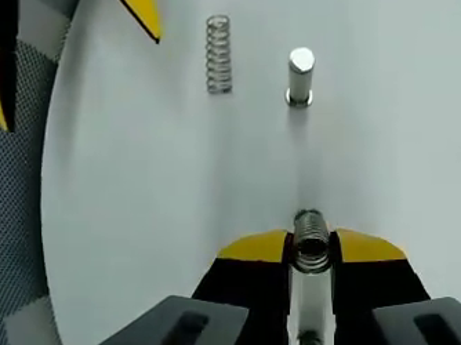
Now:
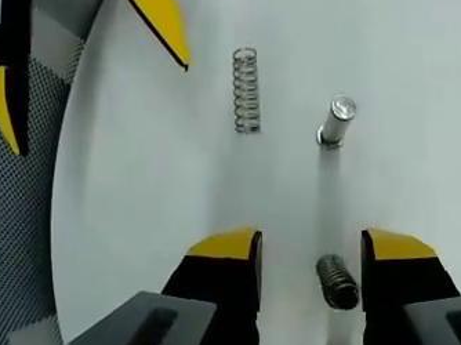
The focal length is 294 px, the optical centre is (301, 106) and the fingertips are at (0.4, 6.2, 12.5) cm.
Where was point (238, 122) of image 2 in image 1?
[209, 84]
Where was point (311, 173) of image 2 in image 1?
[281, 132]
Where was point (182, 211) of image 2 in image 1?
[163, 179]
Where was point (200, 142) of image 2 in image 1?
[177, 108]
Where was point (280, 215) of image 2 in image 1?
[253, 175]
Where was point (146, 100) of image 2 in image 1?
[127, 72]
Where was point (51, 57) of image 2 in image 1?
[40, 39]
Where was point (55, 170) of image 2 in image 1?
[44, 147]
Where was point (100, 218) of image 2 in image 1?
[86, 191]
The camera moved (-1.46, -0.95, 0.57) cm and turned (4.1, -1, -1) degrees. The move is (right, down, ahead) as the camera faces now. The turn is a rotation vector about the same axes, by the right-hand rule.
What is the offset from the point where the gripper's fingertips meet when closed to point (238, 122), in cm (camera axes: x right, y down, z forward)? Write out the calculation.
Same point in image 1: (209, 84)
Lens distortion: too large to triangulate
Depth ≈ 17.5 cm
Right of the camera = (x - centre x) × depth / focal length = (238 - 301) × 17.5 / 294 = -3.8 cm
Down from the camera = (y - centre y) × depth / focal length = (122 - 106) × 17.5 / 294 = 1.0 cm
Offset = (right, down, depth) - fingertips = (-3.8, 1.0, 17.5) - (0.4, 6.2, 12.5) = (-4.2, -5.2, 5.0) cm
Is that point where the fingertips would close? no
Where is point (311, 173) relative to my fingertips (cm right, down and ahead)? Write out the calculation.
Same point in image 1: (281, 132)
Lens distortion: small
With the camera's turn undone = (281, 132) rotated by (-4.1, 1, 1) degrees = (285, 153)
Shift in x = 285 - 311 = -26 px
Pixels from centre = 285 - 301 = -16 px
Depth = (focal length × move right - pixels from centre × move ahead) / shift = (294 × (-1.46) - (-16) × 0.57) / (-26) = (-429.24 - (-9.12)) / (-26) = -420.12 / (-26) = 16.2 cm
Right of the camera = (x - centre x) × depth / focal length = (311 - 301) × 16.2 / 294 = 0.6 cm
Down from the camera = (y - centre y) × depth / focal length = (173 - 106) × 16.2 / 294 = 3.7 cm
Offset = (right, down, depth) - fingertips = (0.6, 3.7, 16.2) - (0.4, 6.2, 12.5) = (0.2, -2.5, 3.7) cm
Is that point where the fingertips would close? no
